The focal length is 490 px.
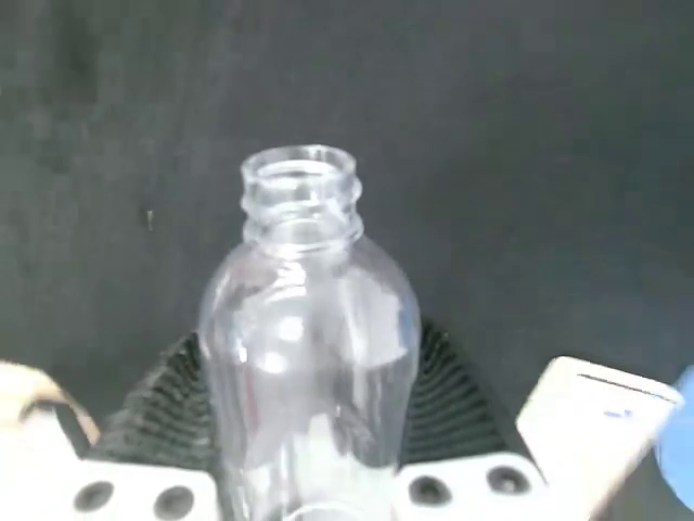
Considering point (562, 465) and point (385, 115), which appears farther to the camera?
point (562, 465)

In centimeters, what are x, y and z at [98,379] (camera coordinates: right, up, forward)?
(-11.2, -5.1, 21.3)

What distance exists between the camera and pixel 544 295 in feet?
0.700

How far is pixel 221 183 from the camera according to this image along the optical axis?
0.603 ft

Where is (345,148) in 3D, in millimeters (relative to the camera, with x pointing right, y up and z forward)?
(-4, 42, 181)

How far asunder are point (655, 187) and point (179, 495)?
0.200 metres

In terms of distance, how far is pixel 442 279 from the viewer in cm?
20.7

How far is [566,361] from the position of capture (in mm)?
228

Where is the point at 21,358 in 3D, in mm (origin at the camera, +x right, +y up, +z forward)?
(-140, -41, 206)

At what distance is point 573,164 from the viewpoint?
0.189 metres

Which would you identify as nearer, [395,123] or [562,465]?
[395,123]

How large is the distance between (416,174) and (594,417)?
6.08 inches

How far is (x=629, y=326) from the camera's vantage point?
22.2cm

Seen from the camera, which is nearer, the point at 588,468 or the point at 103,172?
the point at 103,172

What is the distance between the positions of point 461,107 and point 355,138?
4.0cm

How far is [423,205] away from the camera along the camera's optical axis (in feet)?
0.633

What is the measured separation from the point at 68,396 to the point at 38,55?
14.0cm

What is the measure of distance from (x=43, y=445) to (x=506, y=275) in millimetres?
215

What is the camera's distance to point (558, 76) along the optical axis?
0.175 meters

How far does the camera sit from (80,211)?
0.184 metres

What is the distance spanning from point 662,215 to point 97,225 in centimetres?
22.4
